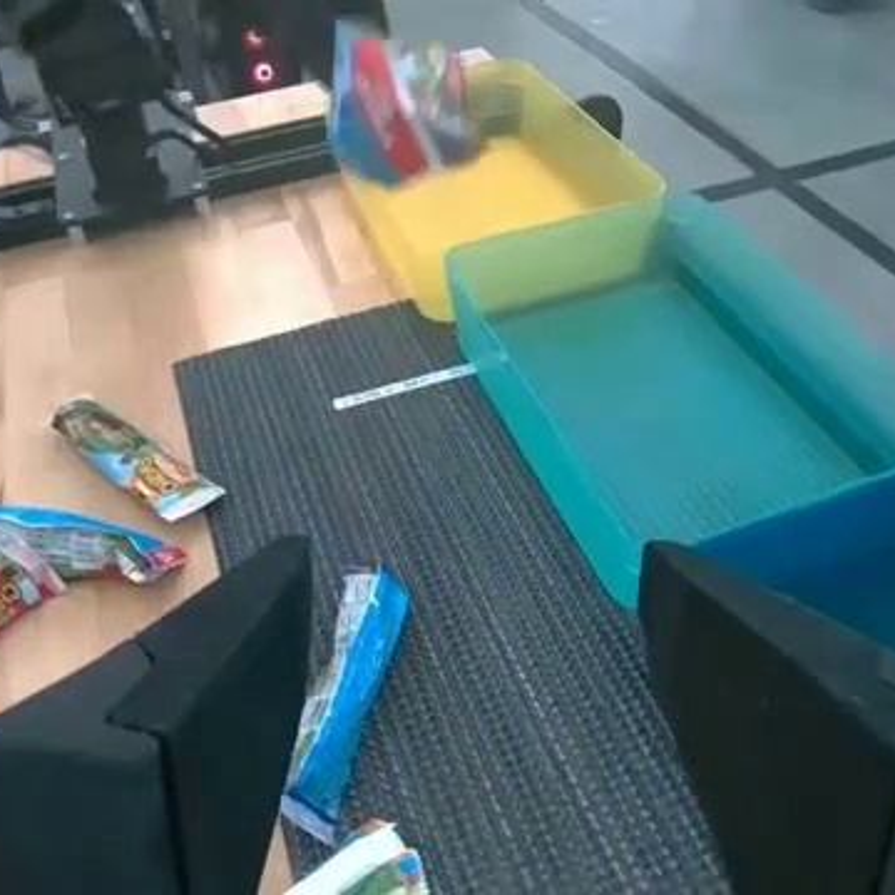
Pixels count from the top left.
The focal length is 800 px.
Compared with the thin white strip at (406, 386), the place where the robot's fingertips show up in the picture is lower.
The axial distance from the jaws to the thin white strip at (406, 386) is 16.3 inches.
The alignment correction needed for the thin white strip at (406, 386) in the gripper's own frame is 0.3 inches left and 3.7 inches down.
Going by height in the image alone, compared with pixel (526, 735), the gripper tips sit higher.
